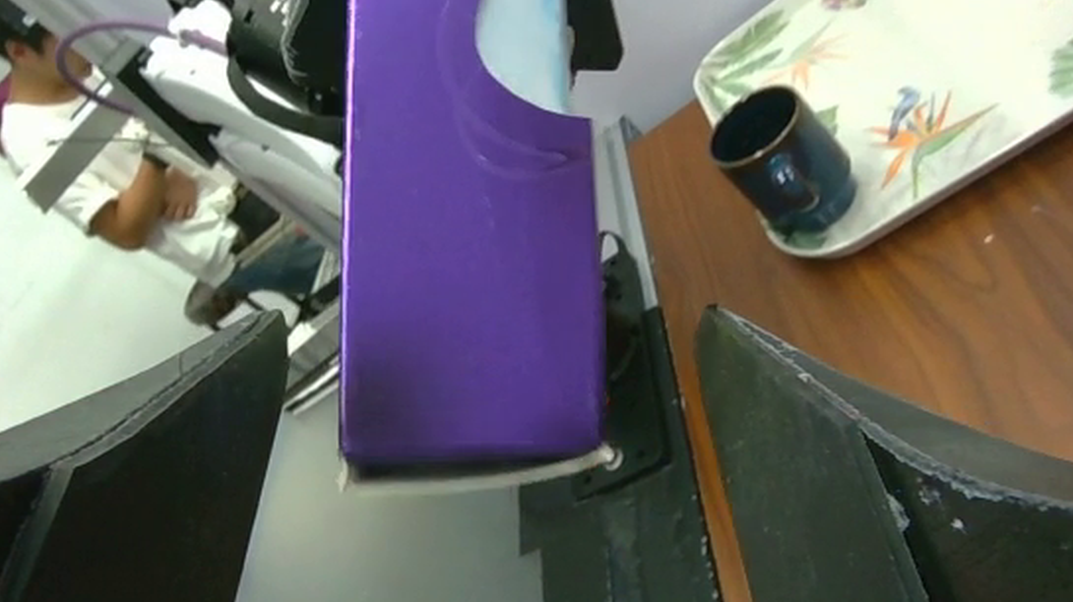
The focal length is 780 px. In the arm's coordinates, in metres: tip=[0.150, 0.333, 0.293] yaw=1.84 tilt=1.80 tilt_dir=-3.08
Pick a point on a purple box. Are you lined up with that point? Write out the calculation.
Purple box: pixel (473, 280)
Spot straight below the gripper: below the picture
Gap right in the picture ≈ 0.016 m
Gap up in the picture ≈ -0.023 m (measured in the arm's xy plane; from this camera angle, the point appears above the landing spot)
Picture right, in the arm's axes = (cos(yaw), sin(yaw)) = (cos(1.84), sin(1.84)) = (-0.266, 0.964)
Picture up, in the arm's axes = (-sin(yaw), cos(yaw)) = (-0.964, -0.266)
Move = gap right · picture right + gap up · picture up = 0.016 · (-0.266, 0.964) + (-0.023) · (-0.964, -0.266) = (0.018, 0.022) m
Target = tip + move = (0.150, 0.333) + (0.018, 0.022) = (0.168, 0.355) m
Length of the move = √(0.018² + 0.022²) = 0.028 m
Lined up (within 0.02 m)? 0.028 ≥ 0.02, so no
